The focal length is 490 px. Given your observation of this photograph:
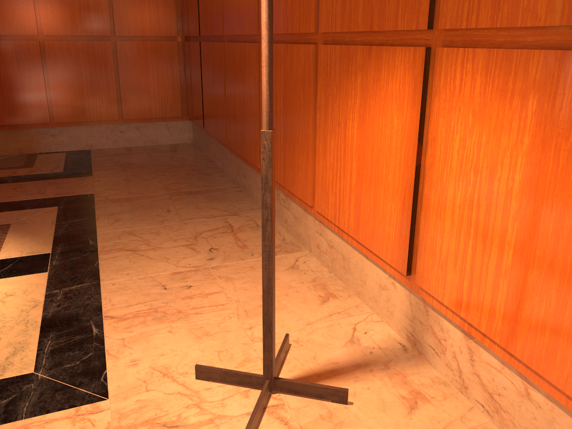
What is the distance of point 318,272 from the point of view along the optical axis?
2366 millimetres

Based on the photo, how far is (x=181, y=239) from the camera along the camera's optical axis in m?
2.75

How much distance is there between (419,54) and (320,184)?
0.89m

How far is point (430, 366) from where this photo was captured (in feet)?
5.54

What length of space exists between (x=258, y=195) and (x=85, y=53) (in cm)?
256

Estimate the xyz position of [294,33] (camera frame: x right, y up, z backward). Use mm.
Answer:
(39, 781, -2395)

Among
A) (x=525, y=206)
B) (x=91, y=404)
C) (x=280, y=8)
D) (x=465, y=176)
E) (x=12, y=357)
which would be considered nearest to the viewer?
(x=525, y=206)

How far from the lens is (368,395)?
1549 mm

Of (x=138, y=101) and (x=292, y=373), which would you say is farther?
(x=138, y=101)

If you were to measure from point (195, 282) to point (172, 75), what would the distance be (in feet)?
10.8

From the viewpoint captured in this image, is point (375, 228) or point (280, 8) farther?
point (280, 8)

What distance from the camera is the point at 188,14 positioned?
462 centimetres

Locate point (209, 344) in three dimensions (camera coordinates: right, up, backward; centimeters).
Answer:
(-28, -55, -180)

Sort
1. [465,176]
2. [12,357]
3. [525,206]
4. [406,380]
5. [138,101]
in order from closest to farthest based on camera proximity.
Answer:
[525,206]
[465,176]
[406,380]
[12,357]
[138,101]

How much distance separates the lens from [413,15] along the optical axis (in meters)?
1.50

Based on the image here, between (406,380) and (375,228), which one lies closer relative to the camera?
(406,380)

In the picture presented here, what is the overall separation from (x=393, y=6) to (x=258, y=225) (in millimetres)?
1664

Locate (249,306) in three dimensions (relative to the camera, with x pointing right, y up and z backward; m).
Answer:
(-0.15, -0.47, -2.06)

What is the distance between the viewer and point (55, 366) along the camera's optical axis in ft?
5.50

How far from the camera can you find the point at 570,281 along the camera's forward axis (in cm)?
109

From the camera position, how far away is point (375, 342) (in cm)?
182

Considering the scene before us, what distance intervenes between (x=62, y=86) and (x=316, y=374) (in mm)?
4103

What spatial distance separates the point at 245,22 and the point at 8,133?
9.59 ft
